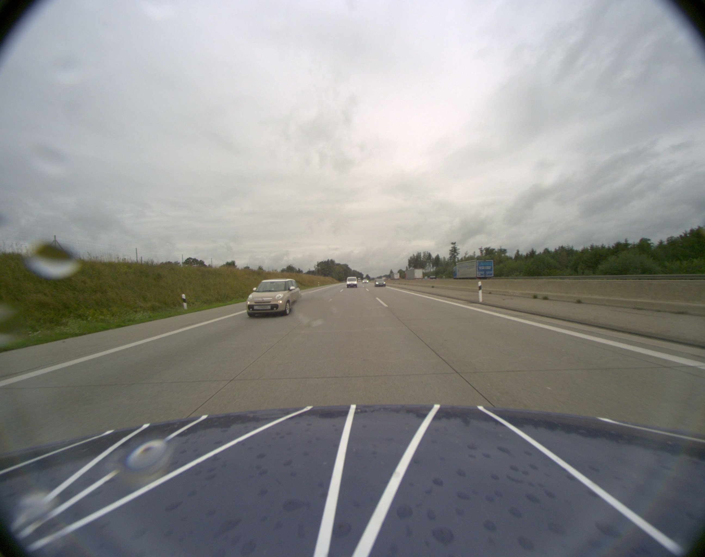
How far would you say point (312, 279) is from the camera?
78.7 meters

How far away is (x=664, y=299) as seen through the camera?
7027mm

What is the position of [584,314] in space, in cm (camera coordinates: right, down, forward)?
(779, 113, 834)

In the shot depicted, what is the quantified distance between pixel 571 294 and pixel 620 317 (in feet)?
8.81

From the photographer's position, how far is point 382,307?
13.5 meters

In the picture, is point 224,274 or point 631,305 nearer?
point 631,305

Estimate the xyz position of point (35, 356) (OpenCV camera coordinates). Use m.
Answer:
(-8.03, 1.88, 6.24)

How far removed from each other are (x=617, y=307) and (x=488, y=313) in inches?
150

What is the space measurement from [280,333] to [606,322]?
386 inches

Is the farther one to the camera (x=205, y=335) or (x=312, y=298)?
(x=312, y=298)

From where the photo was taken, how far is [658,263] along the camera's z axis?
46.6m

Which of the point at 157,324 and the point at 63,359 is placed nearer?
the point at 63,359

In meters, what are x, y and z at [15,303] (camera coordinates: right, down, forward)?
(-13.63, 0.90, 9.98)

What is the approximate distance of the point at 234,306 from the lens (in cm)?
1664

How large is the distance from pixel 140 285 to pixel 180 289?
308cm

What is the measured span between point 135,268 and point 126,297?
162 inches

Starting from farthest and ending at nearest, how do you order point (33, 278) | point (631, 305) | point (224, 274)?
point (224, 274) > point (33, 278) > point (631, 305)

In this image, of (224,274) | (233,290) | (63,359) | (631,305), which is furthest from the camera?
(224,274)

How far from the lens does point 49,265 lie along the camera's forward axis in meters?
13.0

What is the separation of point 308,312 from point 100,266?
14.0 m

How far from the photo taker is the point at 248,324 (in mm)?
9710

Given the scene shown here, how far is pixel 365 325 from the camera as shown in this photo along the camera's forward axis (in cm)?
861

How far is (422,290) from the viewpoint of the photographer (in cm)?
2627
